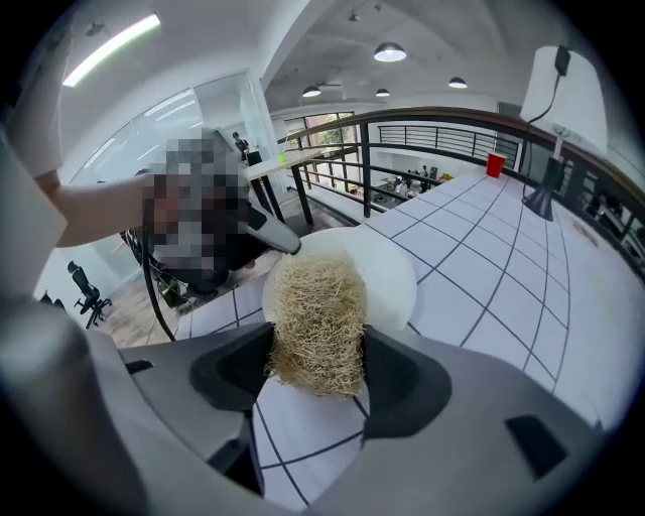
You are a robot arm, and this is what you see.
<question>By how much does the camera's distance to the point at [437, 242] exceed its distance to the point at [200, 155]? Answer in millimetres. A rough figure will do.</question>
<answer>55</answer>
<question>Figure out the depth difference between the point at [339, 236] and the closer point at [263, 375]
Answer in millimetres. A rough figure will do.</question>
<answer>129</answer>
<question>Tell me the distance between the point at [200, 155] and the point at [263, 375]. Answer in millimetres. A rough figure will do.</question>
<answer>195</answer>
